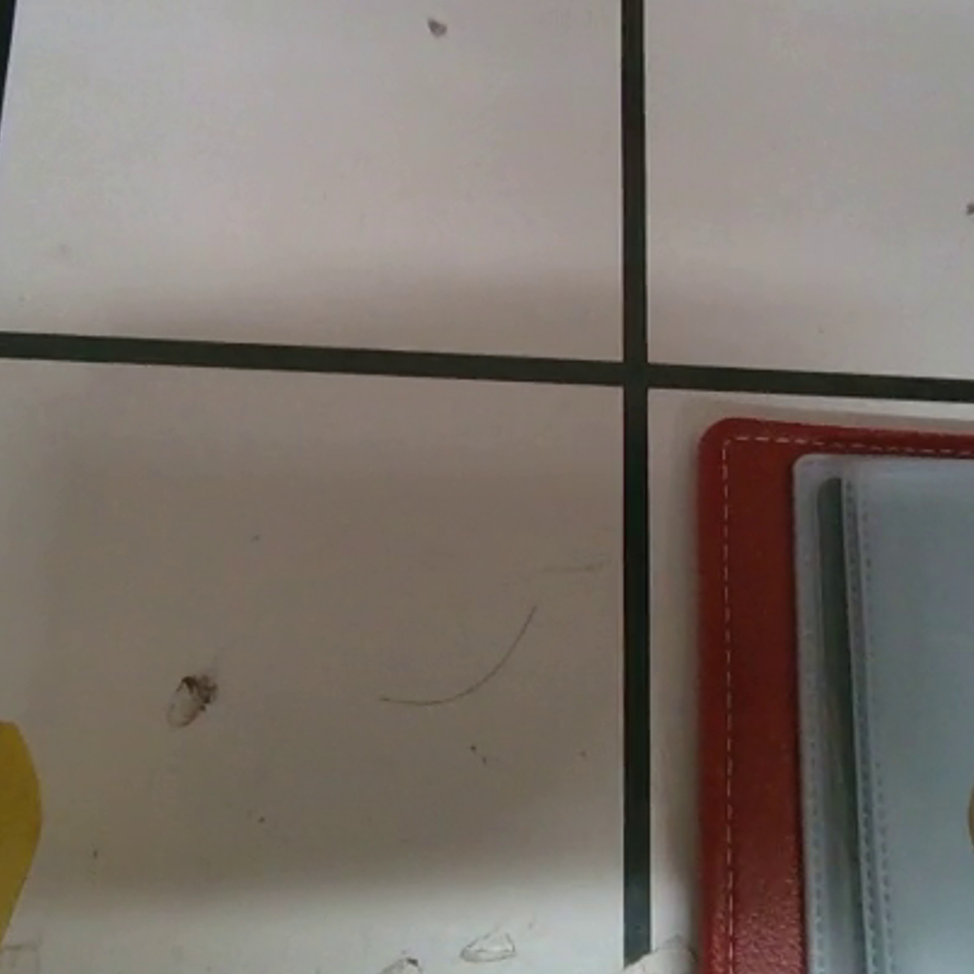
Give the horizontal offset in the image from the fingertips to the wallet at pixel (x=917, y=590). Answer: Maybe 63 mm right.
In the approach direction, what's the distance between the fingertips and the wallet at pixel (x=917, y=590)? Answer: Close to 50 mm.
